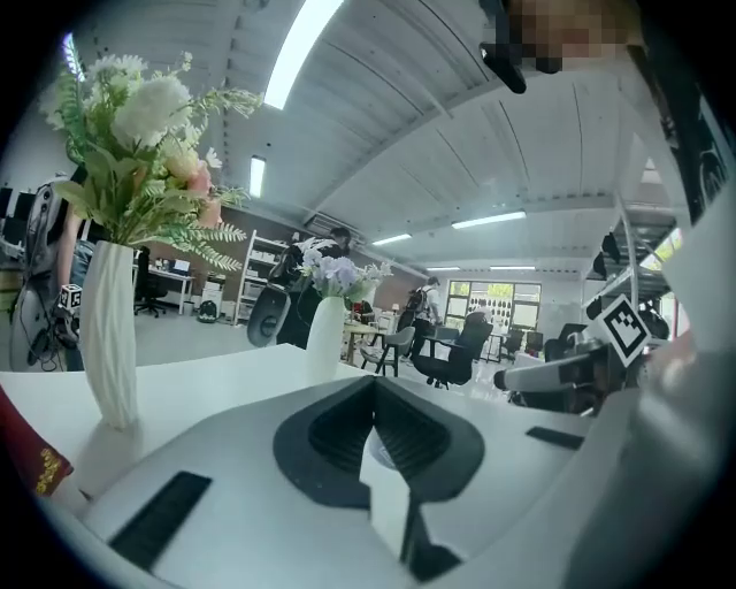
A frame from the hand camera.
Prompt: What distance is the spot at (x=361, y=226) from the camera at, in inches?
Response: 166.9in

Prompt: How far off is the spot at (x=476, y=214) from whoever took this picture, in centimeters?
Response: 275.5cm

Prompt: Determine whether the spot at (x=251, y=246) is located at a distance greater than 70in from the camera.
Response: Yes

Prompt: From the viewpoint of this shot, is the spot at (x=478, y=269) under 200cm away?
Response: No

